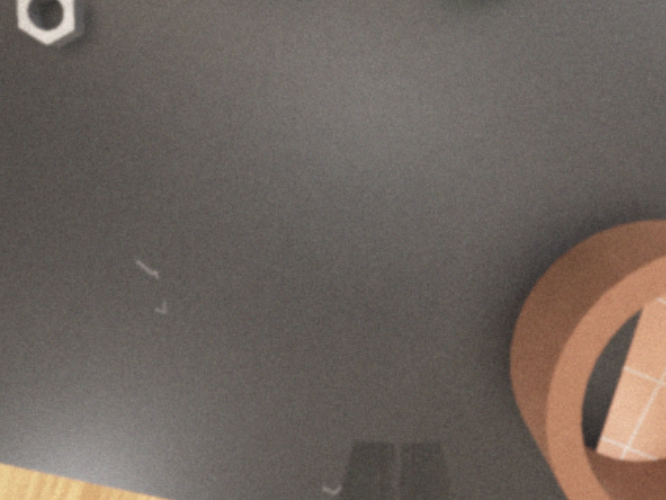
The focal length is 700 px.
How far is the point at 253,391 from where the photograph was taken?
9.48 inches

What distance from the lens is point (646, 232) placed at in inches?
8.14

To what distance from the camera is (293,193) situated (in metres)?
0.229

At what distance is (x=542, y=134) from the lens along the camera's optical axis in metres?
0.222

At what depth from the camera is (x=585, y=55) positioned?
21.7 centimetres

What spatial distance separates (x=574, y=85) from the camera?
0.219 meters

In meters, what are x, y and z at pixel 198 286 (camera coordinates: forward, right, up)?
(0.235, -0.044, -0.012)

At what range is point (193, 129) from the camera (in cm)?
22.7

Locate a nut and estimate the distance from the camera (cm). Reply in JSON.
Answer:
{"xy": [33, 7], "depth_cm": 21.8}

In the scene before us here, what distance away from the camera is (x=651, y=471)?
0.231 meters
